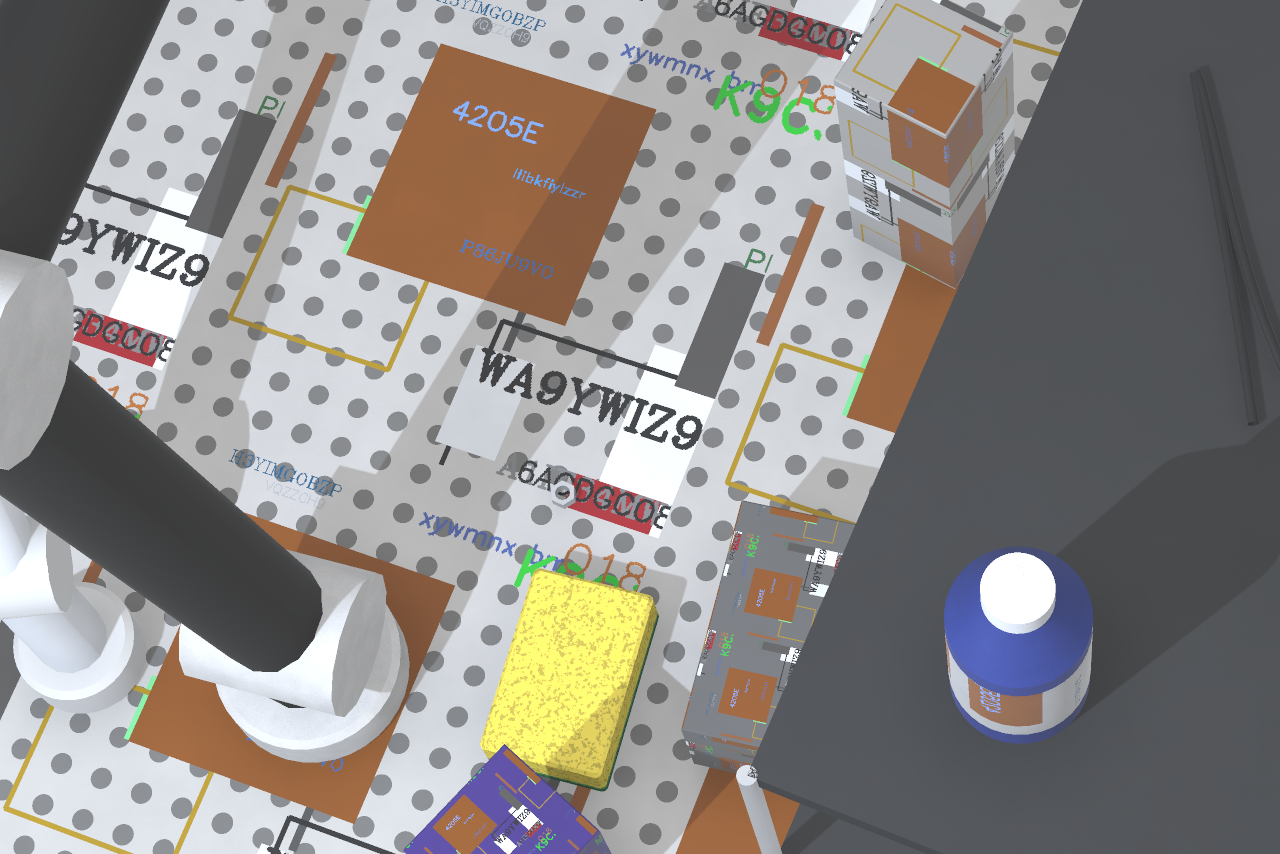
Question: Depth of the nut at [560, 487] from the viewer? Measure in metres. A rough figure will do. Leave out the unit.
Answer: 1.8

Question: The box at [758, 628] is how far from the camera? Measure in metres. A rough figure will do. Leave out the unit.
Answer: 1.7

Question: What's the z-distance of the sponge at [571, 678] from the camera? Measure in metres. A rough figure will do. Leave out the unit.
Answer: 1.8

